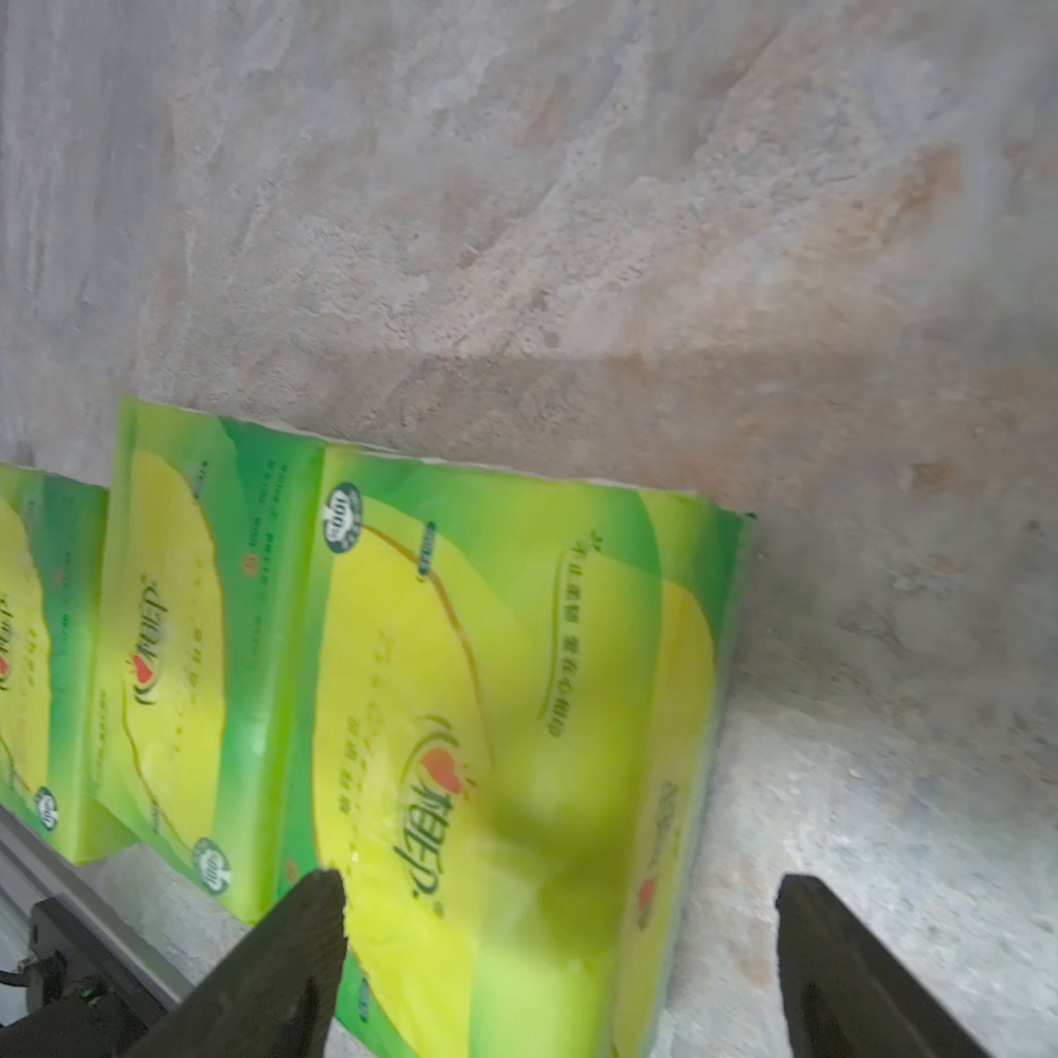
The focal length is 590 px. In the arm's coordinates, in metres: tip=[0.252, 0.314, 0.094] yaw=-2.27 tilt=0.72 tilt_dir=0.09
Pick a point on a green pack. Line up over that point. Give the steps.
Green pack: pixel (45, 526)
Going straight down, the gripper lands at: (612, 852)
Offset right in the picture ≈ -0.239 m
Offset up in the picture ≈ 0.063 m
Picture right, in the arm's axes = (cos(yaw), sin(yaw)) = (cos(-2.27), sin(-2.27)) = (-0.644, -0.765)
Picture up, in the arm's axes = (-sin(yaw), cos(yaw)) = (0.765, -0.644)
Move = offset right × picture right + offset up × picture up = -0.239 × (-0.644, -0.765) + 0.063 × (0.765, -0.644) = (0.202, 0.142) m
Goal = tip + move = (0.252, 0.314) + (0.202, 0.142) = (0.454, 0.456) m
Distance to move = √(0.202² + 0.142²) = 0.247 m
Lined up before moving (within 0.02 m)? 0.247 ≥ 0.02, so no
